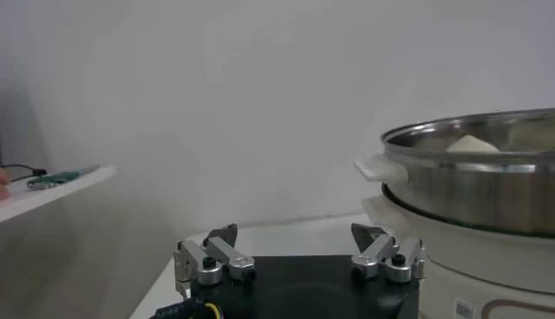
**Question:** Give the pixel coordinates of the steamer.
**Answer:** column 486, row 187

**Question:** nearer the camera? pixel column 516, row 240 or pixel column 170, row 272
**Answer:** pixel column 516, row 240

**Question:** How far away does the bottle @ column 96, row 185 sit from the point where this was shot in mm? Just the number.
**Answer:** Not in view.

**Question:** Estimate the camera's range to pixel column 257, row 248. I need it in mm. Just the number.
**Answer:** 590

